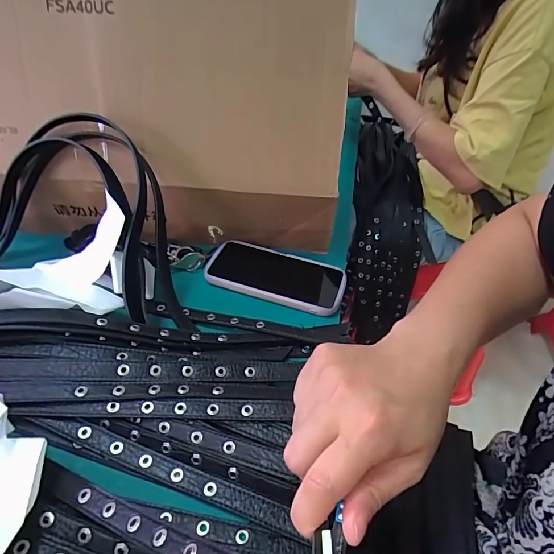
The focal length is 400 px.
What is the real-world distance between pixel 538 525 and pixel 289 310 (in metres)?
0.306

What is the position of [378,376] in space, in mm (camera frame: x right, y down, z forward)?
(57, 56, 223)

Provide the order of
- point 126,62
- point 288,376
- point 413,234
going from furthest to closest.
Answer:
point 413,234 → point 126,62 → point 288,376

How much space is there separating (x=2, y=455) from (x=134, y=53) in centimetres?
43.7

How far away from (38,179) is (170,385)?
0.323 metres

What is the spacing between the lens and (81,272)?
45.6 centimetres

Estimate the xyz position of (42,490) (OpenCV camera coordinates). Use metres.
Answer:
(-0.178, 0.162, 0.303)

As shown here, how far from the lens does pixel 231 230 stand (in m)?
0.539

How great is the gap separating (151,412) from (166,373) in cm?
3.8

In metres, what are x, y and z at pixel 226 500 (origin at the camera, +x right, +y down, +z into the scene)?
(-0.040, 0.177, 0.315)

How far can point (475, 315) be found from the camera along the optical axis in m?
0.269

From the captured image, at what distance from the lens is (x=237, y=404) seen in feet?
1.165

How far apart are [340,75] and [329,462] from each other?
38.3 cm

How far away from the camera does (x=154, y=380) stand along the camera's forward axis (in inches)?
14.45

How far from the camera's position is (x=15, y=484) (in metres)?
0.282

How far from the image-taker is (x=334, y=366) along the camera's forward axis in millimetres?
227

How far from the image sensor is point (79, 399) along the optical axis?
35.0 centimetres

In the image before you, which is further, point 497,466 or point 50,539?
point 497,466

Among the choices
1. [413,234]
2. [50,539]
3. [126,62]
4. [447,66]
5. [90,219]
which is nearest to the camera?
[50,539]

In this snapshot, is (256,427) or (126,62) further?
(126,62)

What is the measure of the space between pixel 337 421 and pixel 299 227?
0.342 m

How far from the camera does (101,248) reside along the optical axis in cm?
43.6

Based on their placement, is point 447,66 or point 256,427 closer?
point 256,427
